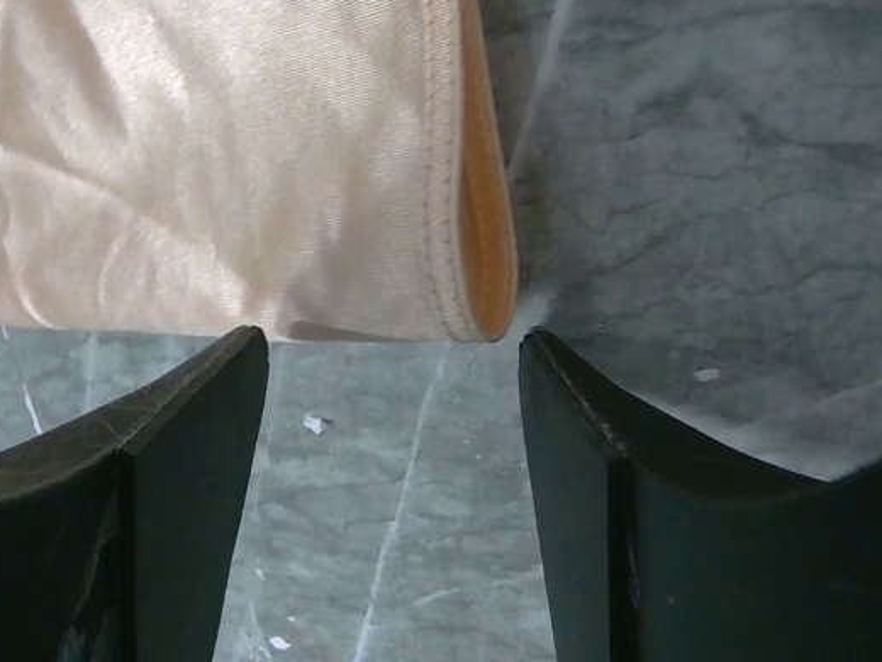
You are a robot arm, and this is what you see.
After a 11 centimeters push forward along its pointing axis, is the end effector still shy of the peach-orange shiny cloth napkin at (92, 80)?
No

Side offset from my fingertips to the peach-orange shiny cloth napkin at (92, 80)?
Left 7.4 centimeters

